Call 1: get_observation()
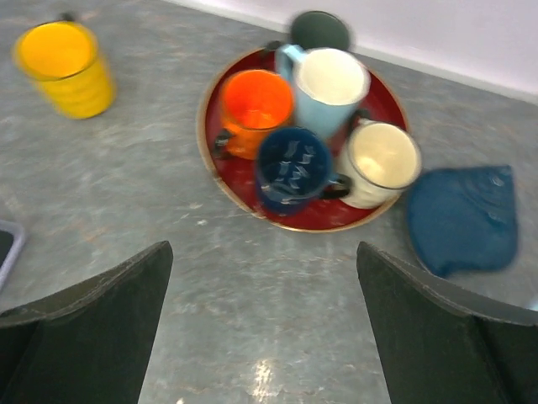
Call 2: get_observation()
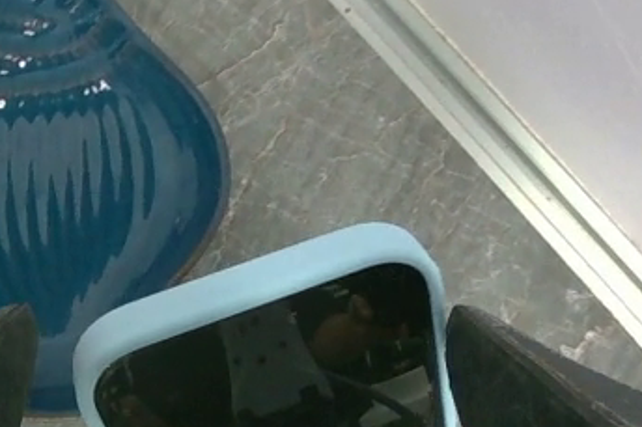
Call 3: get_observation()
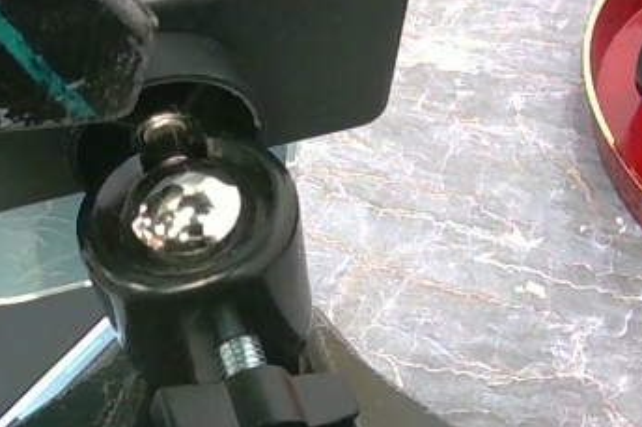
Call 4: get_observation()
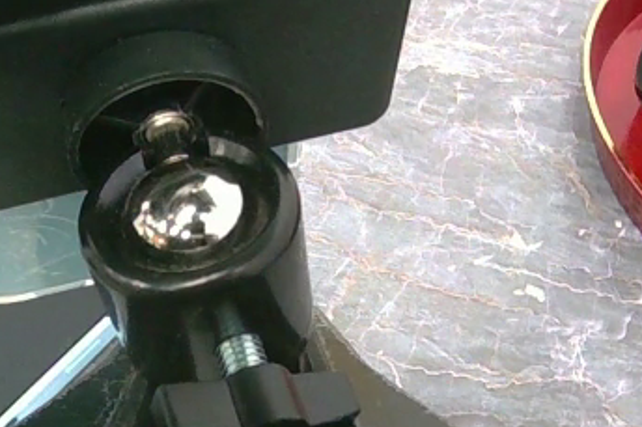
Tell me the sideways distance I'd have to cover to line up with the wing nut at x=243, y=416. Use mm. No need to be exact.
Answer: My estimate is 1 millimeter to the right.
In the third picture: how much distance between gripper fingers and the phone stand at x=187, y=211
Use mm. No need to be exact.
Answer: Approximately 66 millimeters.
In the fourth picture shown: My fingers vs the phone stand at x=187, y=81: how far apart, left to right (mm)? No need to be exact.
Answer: Maybe 6 millimeters to the left.
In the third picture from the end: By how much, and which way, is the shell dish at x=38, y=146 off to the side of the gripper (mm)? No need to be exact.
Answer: It comes to 89 millimeters to the left.
